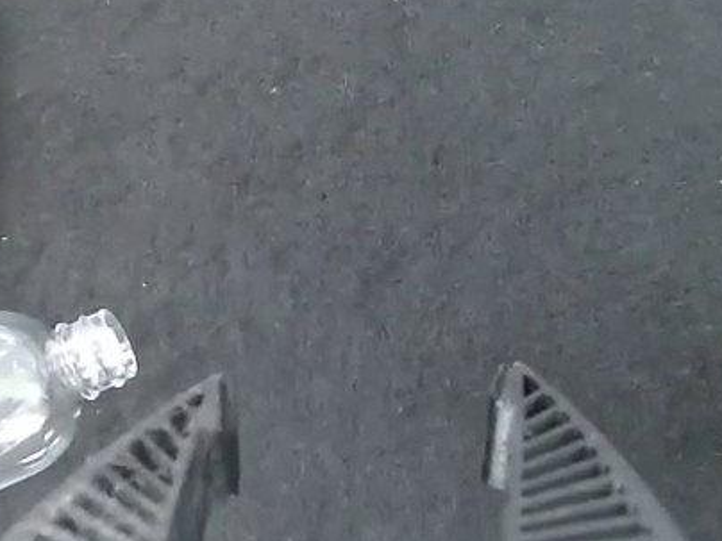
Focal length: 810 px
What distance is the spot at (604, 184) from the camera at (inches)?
The spot at (604, 184) sits 8.9 inches from the camera.
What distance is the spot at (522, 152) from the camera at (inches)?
The spot at (522, 152) sits 9.2 inches from the camera.
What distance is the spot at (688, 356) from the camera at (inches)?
The spot at (688, 356) sits 8.0 inches from the camera.
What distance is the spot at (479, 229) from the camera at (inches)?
The spot at (479, 229) sits 8.8 inches from the camera.
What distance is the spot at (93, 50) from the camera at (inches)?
The spot at (93, 50) sits 10.6 inches from the camera.
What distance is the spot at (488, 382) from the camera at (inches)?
The spot at (488, 382) sits 8.1 inches from the camera.
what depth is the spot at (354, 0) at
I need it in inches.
In camera coordinates, the spot at (354, 0) has a depth of 10.4 inches.
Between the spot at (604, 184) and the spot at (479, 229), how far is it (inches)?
The spot at (479, 229) and the spot at (604, 184) sit about 1.4 inches from each other.
